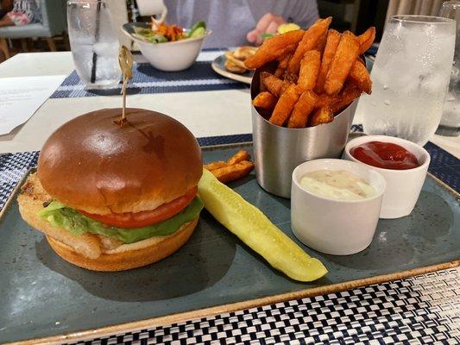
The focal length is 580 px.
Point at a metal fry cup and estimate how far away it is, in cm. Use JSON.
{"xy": [293, 143], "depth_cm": 46.0}
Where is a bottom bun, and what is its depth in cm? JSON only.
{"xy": [126, 255], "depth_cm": 39.9}
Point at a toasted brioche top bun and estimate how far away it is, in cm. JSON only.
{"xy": [119, 162], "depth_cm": 38.6}
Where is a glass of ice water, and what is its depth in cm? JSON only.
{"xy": [410, 78], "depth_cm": 53.6}
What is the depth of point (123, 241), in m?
0.40
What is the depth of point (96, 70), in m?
0.74
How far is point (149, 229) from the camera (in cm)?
40.4
